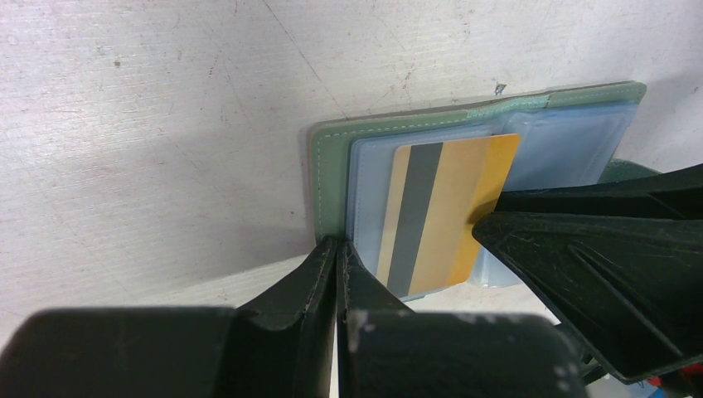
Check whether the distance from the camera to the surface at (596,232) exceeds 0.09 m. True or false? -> true
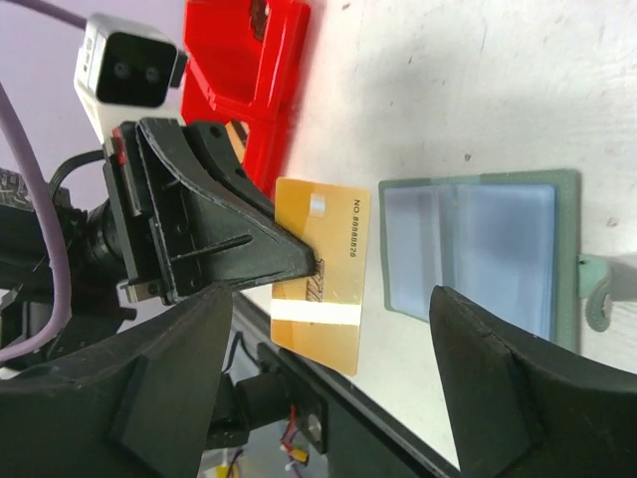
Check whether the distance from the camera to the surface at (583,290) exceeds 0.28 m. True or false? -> false
